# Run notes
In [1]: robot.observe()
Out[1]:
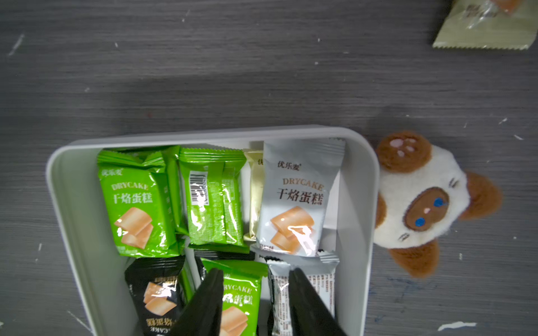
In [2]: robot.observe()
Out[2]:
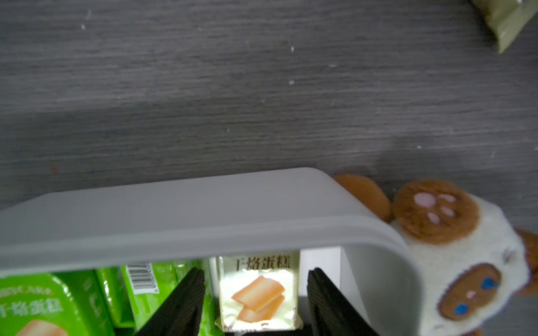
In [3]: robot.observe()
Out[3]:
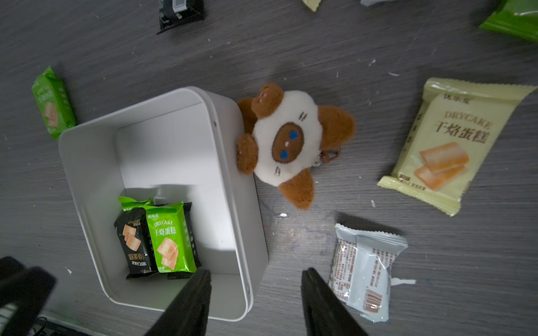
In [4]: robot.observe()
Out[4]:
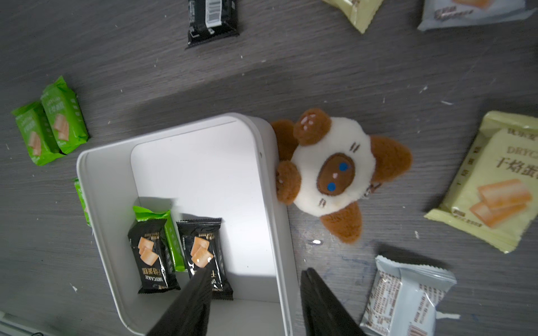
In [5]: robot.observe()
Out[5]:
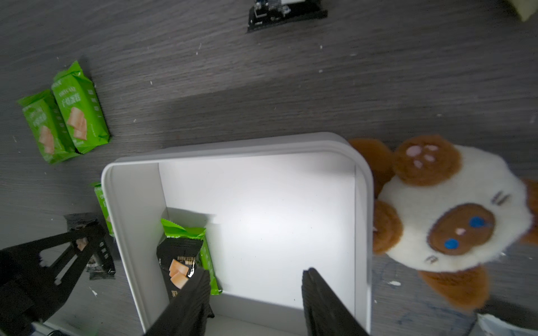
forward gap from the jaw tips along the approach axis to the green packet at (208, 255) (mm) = 72
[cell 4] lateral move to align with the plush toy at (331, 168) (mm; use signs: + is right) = +48
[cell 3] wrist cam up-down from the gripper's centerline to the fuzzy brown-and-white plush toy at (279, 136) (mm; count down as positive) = -44
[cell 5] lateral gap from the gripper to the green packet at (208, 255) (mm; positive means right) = -55
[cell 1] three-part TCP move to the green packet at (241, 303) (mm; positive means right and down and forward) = (-16, +64, +25)
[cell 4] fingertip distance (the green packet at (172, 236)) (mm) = 162
